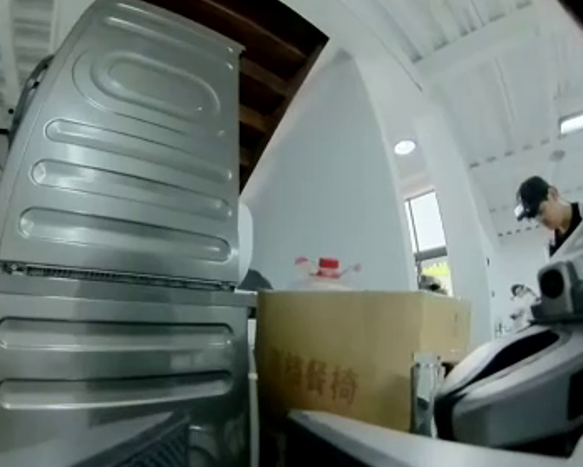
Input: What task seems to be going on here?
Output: Unclear; no obvious task is visible
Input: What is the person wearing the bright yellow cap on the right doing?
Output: The cap is dark rather than bright yellow, and the person seems to be looking down.
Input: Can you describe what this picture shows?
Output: A low, tilted view of an indoor space with ribbed grey metal panels on the left, a cardboard box in the middle, and a person in a dark cap on the right.
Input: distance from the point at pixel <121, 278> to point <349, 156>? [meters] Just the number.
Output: 1.30
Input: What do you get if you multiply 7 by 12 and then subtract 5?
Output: You get 79, because 7 times 12 is 84 and 84 minus 5 is 79.
